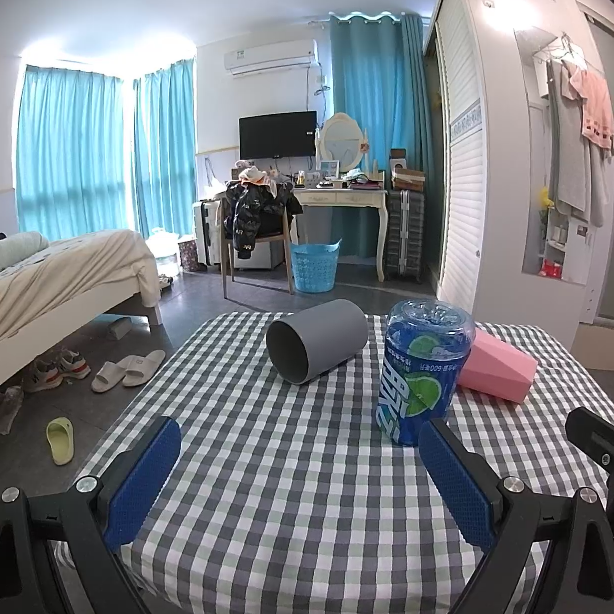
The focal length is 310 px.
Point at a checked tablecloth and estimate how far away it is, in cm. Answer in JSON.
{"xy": [300, 473], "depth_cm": 22.0}
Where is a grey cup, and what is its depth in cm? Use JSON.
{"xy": [318, 340], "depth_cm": 30.2}
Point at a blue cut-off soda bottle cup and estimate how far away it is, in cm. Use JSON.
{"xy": [421, 378], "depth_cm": 20.7}
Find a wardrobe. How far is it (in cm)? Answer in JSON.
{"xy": [466, 192], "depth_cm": 125.3}
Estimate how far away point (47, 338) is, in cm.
96.6
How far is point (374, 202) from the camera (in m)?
2.085
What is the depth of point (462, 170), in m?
1.287
